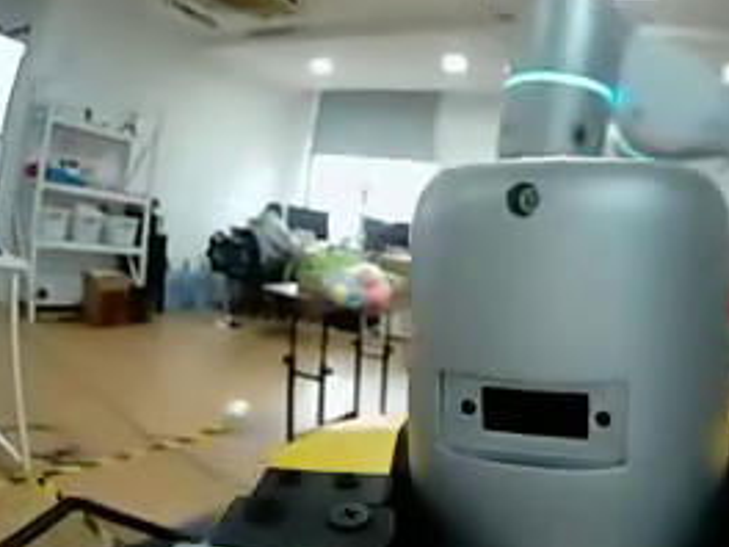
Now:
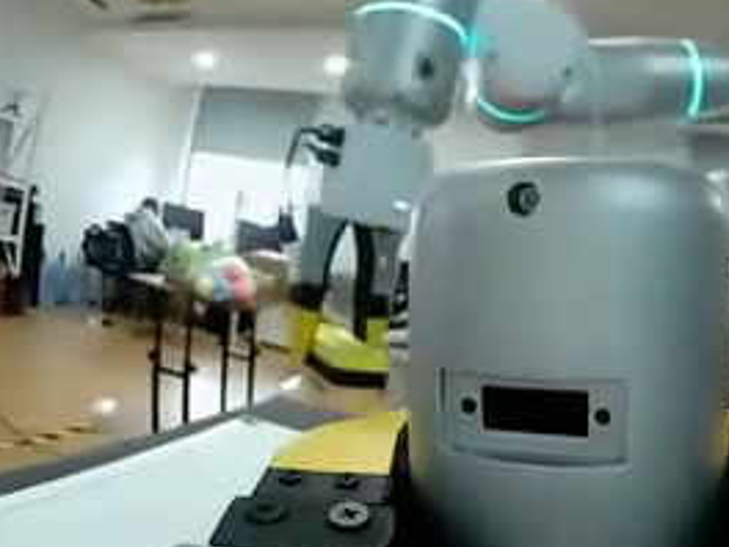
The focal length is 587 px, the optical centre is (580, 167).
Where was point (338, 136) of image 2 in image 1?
hidden
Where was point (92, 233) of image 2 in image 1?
[216, 240]
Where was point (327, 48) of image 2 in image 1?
[444, 47]
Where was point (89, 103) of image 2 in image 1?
[207, 116]
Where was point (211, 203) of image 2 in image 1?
[335, 203]
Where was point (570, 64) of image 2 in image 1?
[709, 110]
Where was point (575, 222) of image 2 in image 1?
moved
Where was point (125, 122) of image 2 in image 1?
[245, 132]
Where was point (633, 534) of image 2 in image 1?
on the gripper
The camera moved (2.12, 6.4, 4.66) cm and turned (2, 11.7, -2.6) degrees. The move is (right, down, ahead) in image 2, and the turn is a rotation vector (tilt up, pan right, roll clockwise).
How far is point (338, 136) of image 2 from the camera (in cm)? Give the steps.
Match in image 1: hidden, so can't triangulate
Depth by eye ≈ 42.8 cm
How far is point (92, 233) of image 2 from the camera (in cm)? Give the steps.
Match in image 1: (216, 240)
Lens distortion: too large to triangulate
Depth by eye ≈ 357.7 cm
